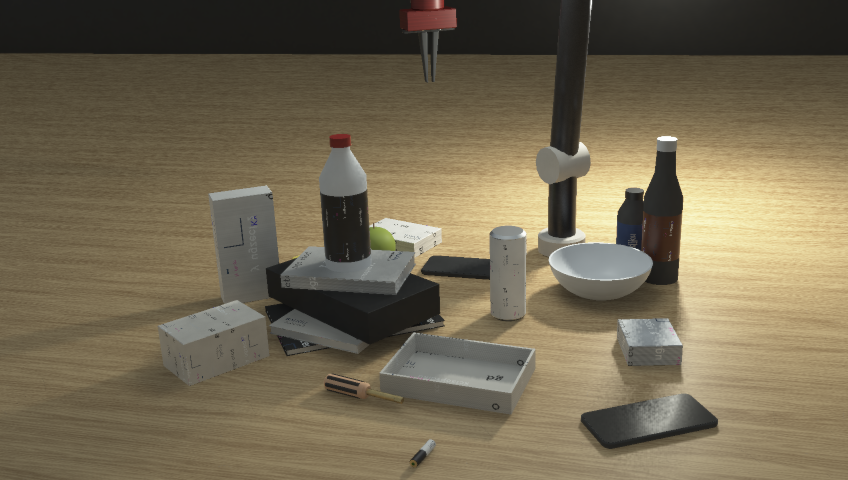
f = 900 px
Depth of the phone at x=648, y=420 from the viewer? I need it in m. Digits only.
1.05
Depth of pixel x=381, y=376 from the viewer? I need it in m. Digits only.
1.14
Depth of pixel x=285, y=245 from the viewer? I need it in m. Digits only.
1.67
